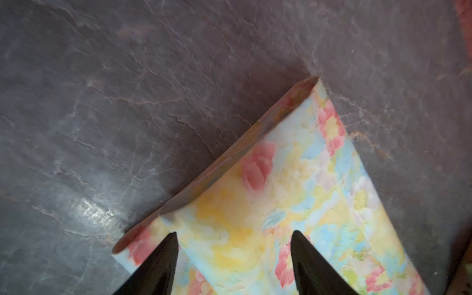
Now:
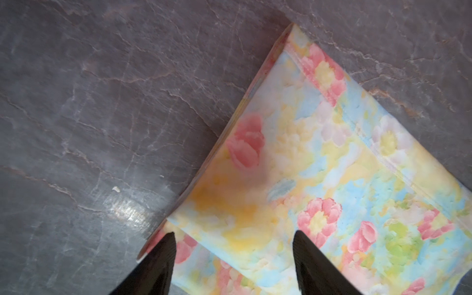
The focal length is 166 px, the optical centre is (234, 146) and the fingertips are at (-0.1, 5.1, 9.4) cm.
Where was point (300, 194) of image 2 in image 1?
[286, 226]
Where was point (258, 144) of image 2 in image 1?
[266, 170]
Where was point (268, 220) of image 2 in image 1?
[257, 246]
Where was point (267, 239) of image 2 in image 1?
[251, 264]
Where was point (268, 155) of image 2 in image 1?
[271, 183]
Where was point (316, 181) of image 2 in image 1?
[301, 217]
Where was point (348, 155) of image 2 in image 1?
[329, 201]
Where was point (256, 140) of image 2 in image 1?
[265, 166]
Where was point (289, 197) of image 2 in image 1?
[278, 227]
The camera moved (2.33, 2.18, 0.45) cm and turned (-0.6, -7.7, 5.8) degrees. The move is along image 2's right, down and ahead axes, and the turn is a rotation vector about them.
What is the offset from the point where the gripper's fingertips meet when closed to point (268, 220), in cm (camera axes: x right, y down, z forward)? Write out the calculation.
Match in image 1: (257, 246)
Lens distortion: small
Corrected for the turn = (257, 246) rotated by (0.6, 7.7, -5.8) degrees = (290, 243)
Disparity in y = 243 - 220 = 23 px
Pixels from centre = 243 - 146 = 97 px
Depth = (focal length * move down - pixels from centre * move ahead) / disparity = (166 * 2.18 - 97 * 0.45) / 23 = (361.88 - 43.65) / 23 = 318.23 / 23 = 13.8 cm
Right of the camera ≈ 2.8 cm
Down from the camera ≈ 5.7 cm
Offset = (right, down, depth) - fingertips = (2.8, 5.7, 13.8) - (-0.1, 5.1, 9.4) = (2.9, 0.6, 4.4) cm
Would closing now pinch that exact spot? no
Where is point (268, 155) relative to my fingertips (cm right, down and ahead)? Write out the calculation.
Match in image 1: (271, 183)
Lens distortion: small, but non-square pixels can throw off triangulation
Depth by eye ≈ 12.5 cm
Right of the camera = (x - centre x) * depth / focal length = (268 - 234) * 12.5 / 166 = 2.6 cm
Down from the camera = (y - centre y) * depth / focal length = (155 - 146) * 12.5 / 166 = 0.7 cm
Offset = (right, down, depth) - fingertips = (2.6, 0.7, 12.5) - (-0.1, 5.1, 9.4) = (2.7, -4.4, 3.1) cm
Would closing now pinch that exact spot? no
